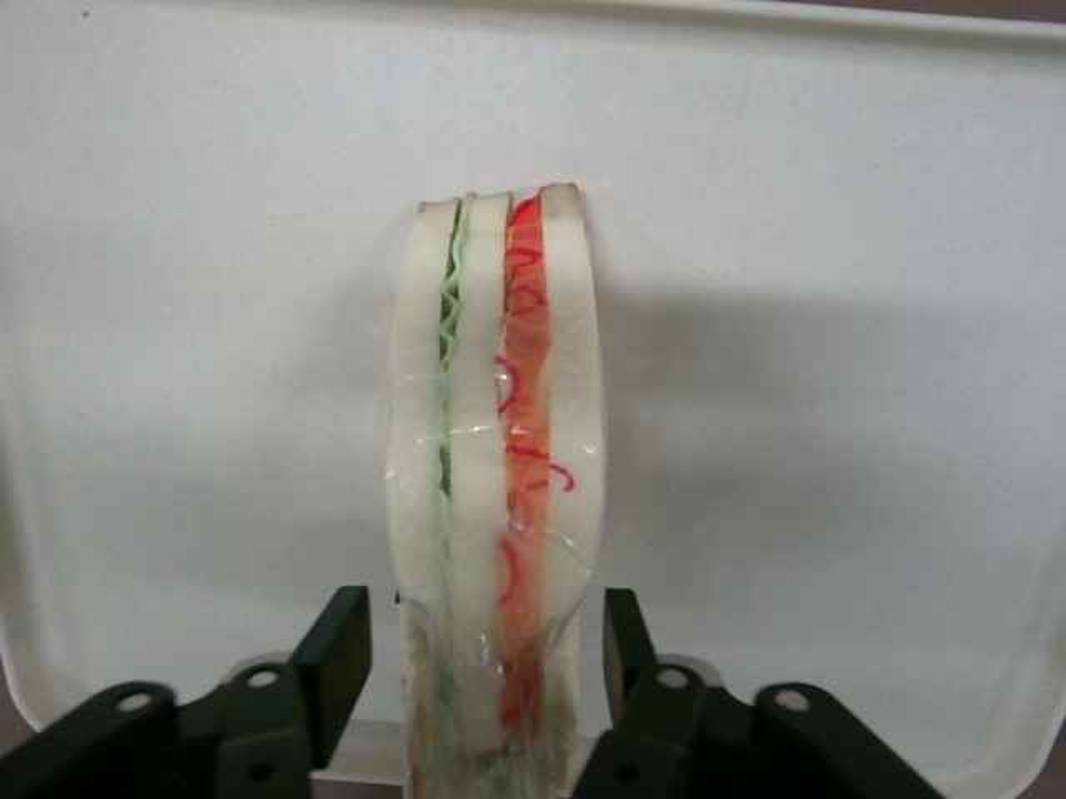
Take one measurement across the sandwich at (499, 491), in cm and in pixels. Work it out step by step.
Actual size ≈ 4.8 cm
Edge pixels: (385, 491), (603, 491)
Size in pixels = 603 - 385 = 218 px
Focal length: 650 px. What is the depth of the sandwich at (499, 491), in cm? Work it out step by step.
Distance = focal length × actual size / size in pixels = 650 × 4.8 / 218 = 14.3 cm
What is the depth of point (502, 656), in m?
0.12
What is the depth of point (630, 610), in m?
0.14
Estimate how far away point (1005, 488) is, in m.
0.21
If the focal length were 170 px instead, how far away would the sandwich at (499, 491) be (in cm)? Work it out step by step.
Distance = focal length × actual size / size in pixels = 170 × 4.8 / 218 = 3.7 cm
